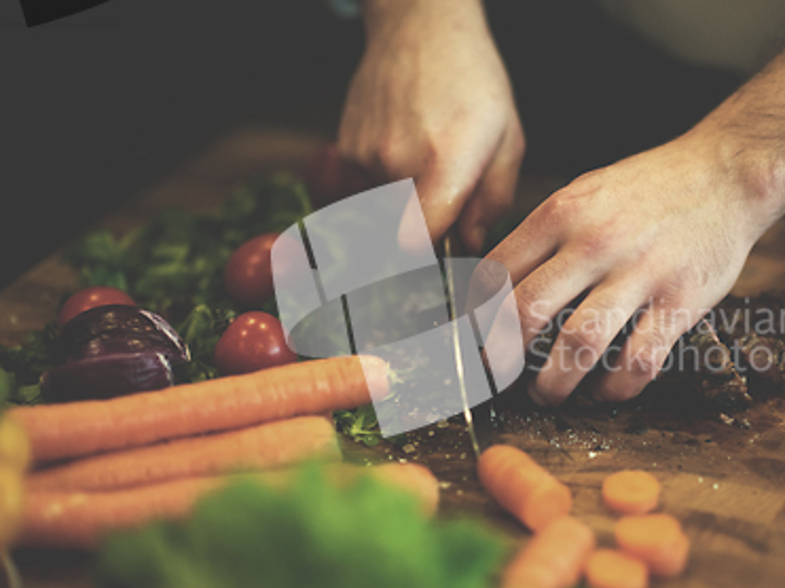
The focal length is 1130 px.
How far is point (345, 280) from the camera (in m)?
0.645
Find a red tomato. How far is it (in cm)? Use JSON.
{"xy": [252, 345], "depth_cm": 57.9}
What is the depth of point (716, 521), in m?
0.496
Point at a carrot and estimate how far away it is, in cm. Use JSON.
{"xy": [170, 502], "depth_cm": 48.6}
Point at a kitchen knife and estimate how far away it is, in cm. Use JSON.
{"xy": [462, 362], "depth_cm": 55.8}
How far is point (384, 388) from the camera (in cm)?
55.7
